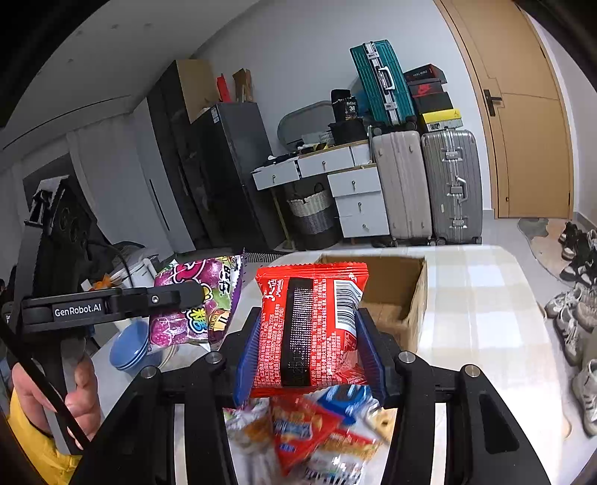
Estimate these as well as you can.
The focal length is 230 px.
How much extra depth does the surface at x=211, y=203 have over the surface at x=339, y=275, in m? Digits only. 2.08
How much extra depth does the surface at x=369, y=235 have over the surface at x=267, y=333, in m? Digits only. 1.51
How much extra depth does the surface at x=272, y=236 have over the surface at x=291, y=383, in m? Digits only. 2.01
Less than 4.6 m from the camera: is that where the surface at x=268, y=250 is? Yep
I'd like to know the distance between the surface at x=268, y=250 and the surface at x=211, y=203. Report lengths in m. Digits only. 0.83
